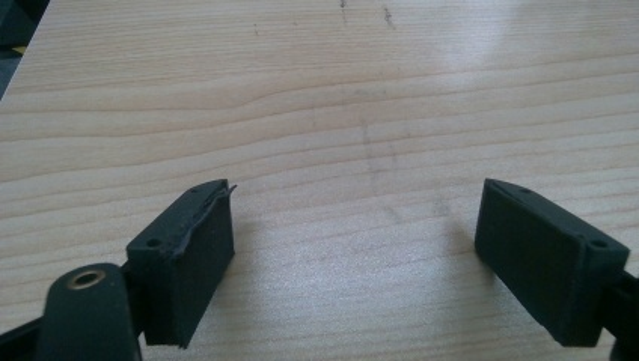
- Need depth of pixel (252, 23) from the camera.
- 6.4 inches, roughly.
- Tell me the distance from the viewpoint to pixel (329, 251).
- 4.3 inches or so.
- From where this photo was taken, how far away is pixel (489, 223)?
- Its depth is about 3.4 inches.
- Relative to the camera, is pixel (397, 292) farther off than pixel (128, 151)? True or false?
- False.
- Compute the depth of pixel (246, 276) in camera coordinates.
- Maybe 4.2 inches.
- depth from camera for pixel (422, 158)
- Its depth is about 4.9 inches.
- What is the Euclidean distance between pixel (329, 251) and pixel (422, 158)?
- Best guess: 2.0 inches.
